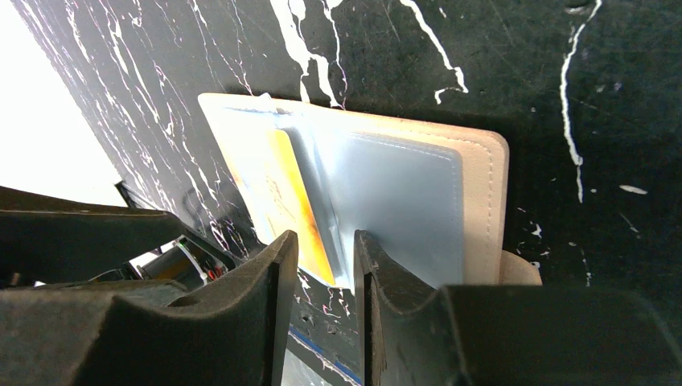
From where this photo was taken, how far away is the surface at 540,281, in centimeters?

10.3

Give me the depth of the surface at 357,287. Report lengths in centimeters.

15.1

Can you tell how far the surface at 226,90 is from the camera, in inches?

7.0

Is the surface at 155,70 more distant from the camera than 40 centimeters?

no

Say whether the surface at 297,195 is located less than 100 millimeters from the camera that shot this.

no

